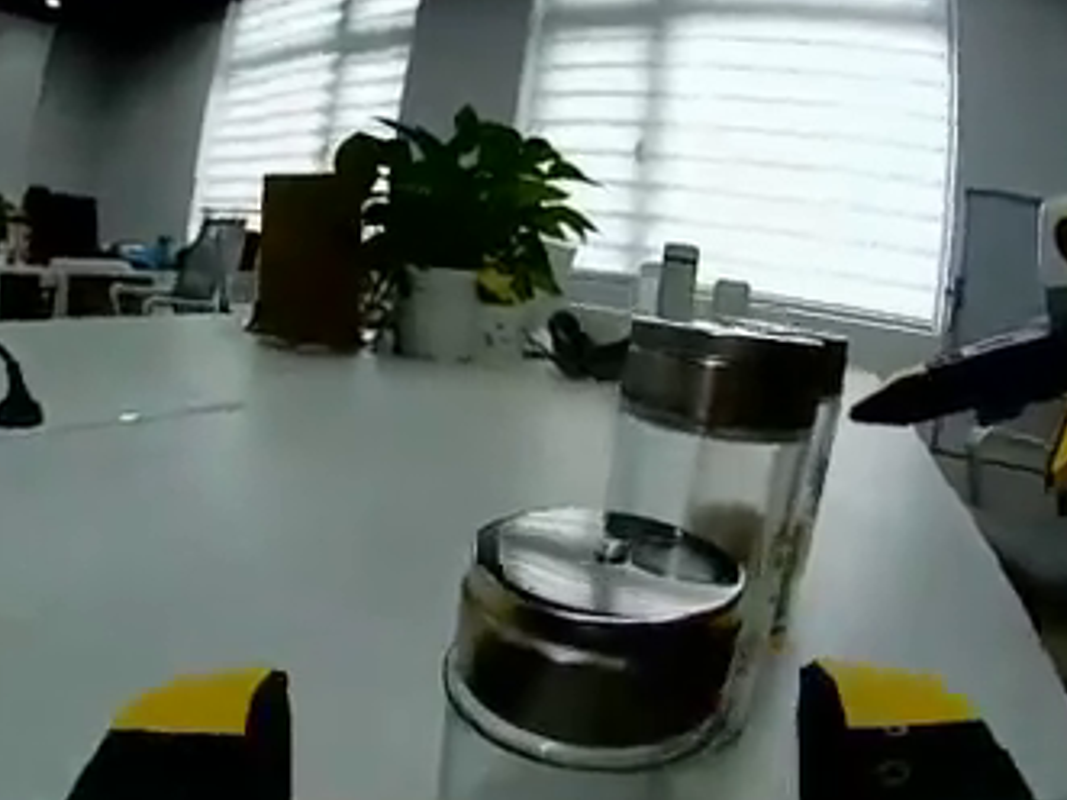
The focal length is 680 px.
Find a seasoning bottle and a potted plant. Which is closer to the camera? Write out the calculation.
Seasoning bottle: at (588, 659), depth ~ 8.2 cm
Potted plant: at (469, 214), depth ~ 90.4 cm
Comparison: 8.2 < 90.4
Closer: seasoning bottle
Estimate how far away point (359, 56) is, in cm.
313.6
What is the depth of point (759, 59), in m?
2.258
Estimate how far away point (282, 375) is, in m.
0.677
